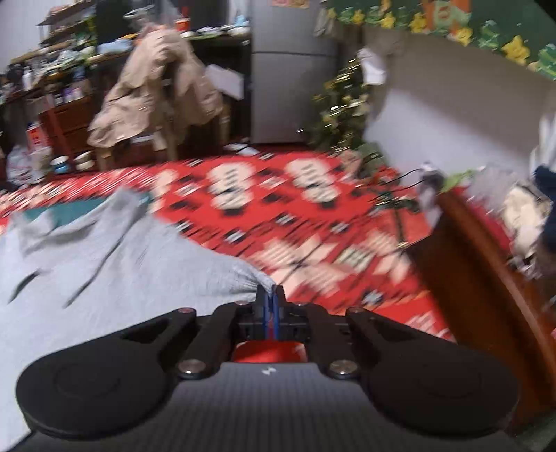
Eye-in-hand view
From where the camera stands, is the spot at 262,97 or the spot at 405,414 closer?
the spot at 405,414

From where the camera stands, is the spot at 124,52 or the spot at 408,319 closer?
the spot at 408,319

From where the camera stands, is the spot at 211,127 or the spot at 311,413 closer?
the spot at 311,413

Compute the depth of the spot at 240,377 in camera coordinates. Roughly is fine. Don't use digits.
five centimetres

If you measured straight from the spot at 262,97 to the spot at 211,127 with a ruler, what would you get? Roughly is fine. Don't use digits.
thirty-nine centimetres

